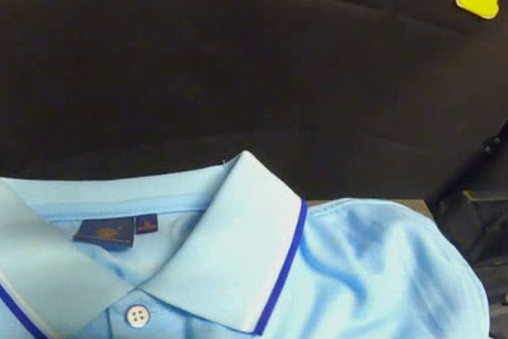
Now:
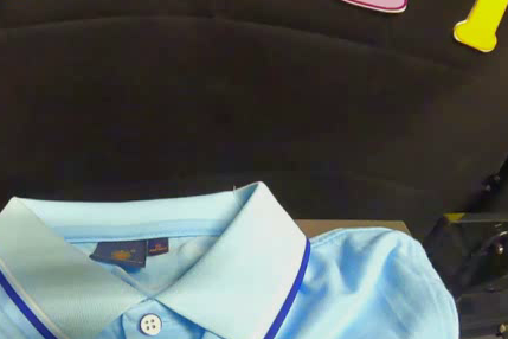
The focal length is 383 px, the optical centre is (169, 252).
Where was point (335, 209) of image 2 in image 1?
[332, 173]
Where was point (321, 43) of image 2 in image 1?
[319, 4]
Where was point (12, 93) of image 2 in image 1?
out of view
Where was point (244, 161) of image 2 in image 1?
[240, 124]
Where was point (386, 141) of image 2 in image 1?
[386, 104]
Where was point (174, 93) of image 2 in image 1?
[165, 57]
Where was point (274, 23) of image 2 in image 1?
out of view
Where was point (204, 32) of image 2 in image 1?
out of view
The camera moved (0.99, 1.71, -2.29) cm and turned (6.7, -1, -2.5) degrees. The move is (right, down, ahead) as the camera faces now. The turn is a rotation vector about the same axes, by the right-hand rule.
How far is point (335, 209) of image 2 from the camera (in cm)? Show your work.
In image 1: (332, 173)
Lens distortion: too large to triangulate
Estimated depth ~ 88.9 cm
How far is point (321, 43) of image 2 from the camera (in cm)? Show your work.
In image 1: (319, 4)
Lens distortion: too large to triangulate
Estimated depth ~ 52.1 cm
